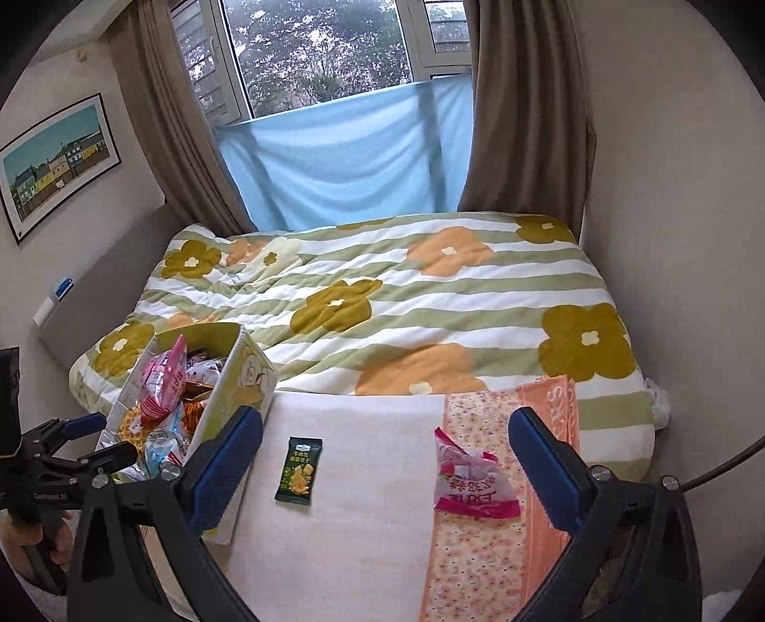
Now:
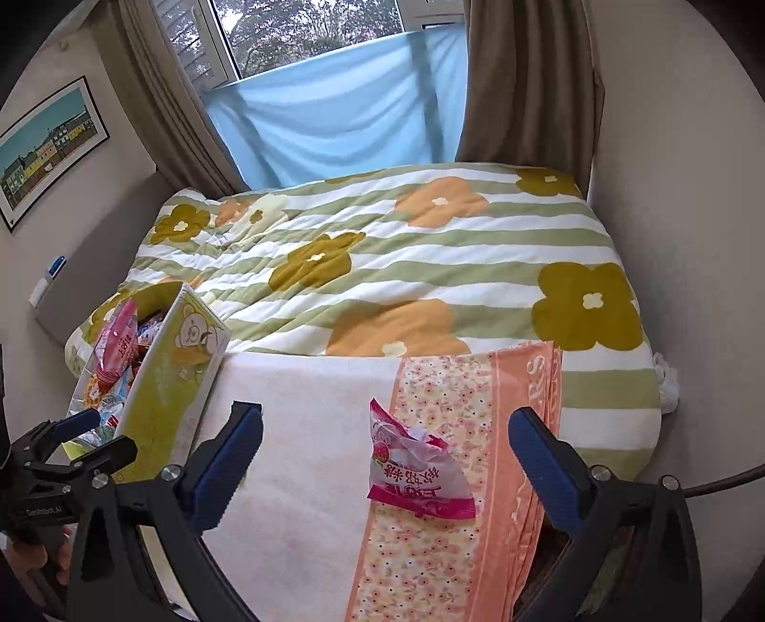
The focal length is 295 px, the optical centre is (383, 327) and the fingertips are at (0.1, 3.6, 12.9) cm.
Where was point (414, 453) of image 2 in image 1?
[475, 465]
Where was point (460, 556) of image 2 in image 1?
[512, 547]
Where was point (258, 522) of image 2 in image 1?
[329, 542]
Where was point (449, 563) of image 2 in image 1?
[504, 554]
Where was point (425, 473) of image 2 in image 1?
[485, 480]
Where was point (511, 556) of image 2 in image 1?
[554, 539]
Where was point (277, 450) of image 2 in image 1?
[342, 478]
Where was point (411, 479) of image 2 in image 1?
[473, 488]
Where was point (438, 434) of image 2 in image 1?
[488, 451]
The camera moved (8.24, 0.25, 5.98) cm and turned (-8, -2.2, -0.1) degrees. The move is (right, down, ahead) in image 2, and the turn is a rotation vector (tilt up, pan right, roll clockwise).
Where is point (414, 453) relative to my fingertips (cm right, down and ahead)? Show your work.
Match in image 1: (475, 465)
Lens distortion: too large to triangulate
Estimated depth ≈ 23.1 cm
Right of the camera ≈ 2.6 cm
Down from the camera ≈ 10.6 cm
Offset = (right, down, depth) - fingertips = (2.6, 10.6, 23.1) - (0.1, 3.6, 12.9) = (2.5, 7.0, 10.2) cm
Would closing now pinch that exact spot? no
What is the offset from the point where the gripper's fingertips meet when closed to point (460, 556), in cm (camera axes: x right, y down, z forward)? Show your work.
Match in image 1: (512, 547)
Lens distortion: too large to triangulate
Estimated depth ≈ 19.9 cm
Right of the camera ≈ 6.9 cm
Down from the camera ≈ 20.7 cm
Offset = (right, down, depth) - fingertips = (6.9, 20.7, 19.9) - (0.1, 3.6, 12.9) = (6.8, 17.1, 7.0) cm
Would closing now pinch that exact spot? no
